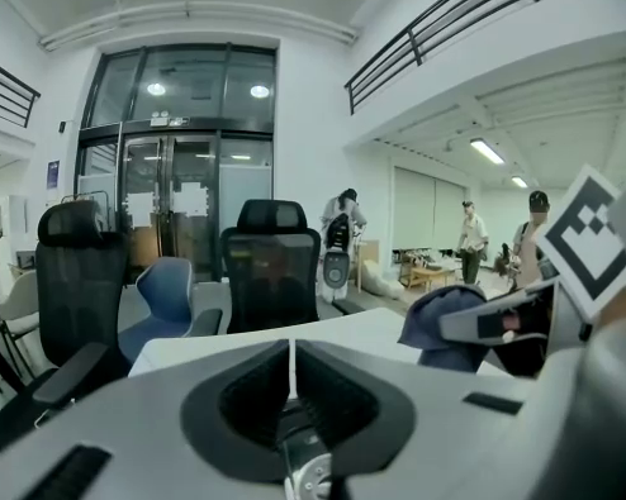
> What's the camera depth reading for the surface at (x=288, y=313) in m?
0.95
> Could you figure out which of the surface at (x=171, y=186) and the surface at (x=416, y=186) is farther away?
surface at (x=416, y=186)
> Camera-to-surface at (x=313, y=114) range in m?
2.87
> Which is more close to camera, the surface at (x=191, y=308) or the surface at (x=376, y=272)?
surface at (x=191, y=308)
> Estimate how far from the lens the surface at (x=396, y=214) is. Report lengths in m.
3.91
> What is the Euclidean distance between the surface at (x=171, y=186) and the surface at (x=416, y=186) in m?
4.86
